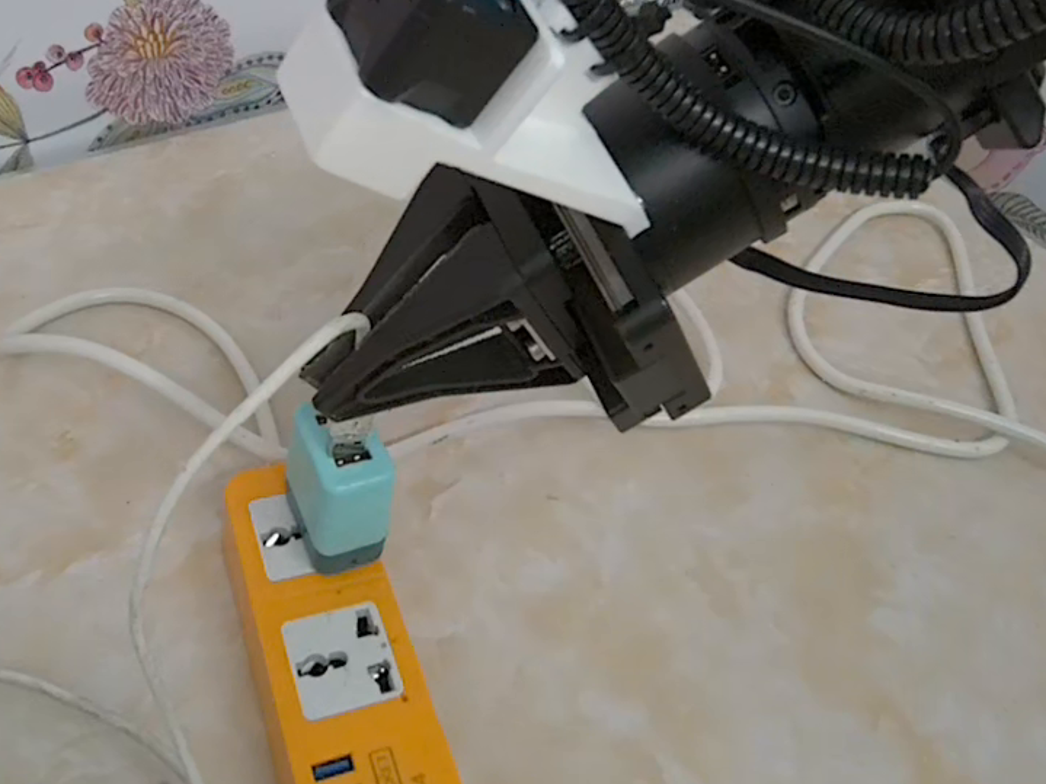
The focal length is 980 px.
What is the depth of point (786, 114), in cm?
23.7
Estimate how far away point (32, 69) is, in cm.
54.4
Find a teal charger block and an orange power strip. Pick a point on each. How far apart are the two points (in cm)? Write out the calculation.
Teal charger block: pixel (341, 492), depth: about 31.5 cm
Orange power strip: pixel (370, 783), depth: about 29.5 cm
Offset in the image plane: about 7.9 cm
Depth offset = 31.5 - 29.5 = 2.0 cm
Straight-line distance = sqrt(offset in the image plane^2 + depth offset^2) = sqrt(7.9^2 + 2.0^2) = 8.1 cm
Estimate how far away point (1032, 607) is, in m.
0.40
